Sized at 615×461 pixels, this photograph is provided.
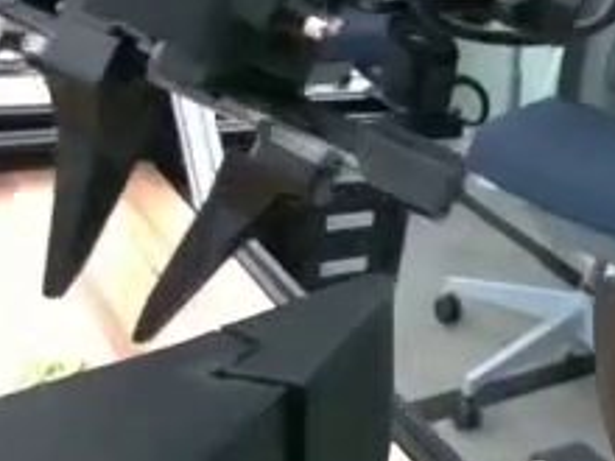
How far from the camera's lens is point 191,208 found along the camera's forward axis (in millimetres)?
618

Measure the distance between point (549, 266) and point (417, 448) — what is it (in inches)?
86.52

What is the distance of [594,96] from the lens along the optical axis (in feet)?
6.779

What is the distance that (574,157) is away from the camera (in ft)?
5.778

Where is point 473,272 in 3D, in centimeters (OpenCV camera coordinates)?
(45.6, 11.3, 244.6)

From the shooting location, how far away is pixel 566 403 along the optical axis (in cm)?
197.7

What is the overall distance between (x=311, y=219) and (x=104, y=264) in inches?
9.56

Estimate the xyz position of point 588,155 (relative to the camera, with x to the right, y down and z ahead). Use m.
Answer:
(0.572, -0.153, 1.784)

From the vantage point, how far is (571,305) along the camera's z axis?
208.9 centimetres

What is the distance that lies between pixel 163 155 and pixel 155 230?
0.314 feet

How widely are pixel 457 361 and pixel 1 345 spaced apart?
169.7 cm

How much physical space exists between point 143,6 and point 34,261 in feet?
0.920

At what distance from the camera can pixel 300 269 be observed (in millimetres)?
762

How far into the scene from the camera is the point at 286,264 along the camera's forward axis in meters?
0.752

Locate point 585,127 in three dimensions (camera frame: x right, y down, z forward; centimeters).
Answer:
(61.3, -22.7, 193.0)

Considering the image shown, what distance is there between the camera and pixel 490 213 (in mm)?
2775

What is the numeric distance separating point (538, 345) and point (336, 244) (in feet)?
4.473

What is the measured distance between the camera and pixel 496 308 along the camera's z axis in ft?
7.482
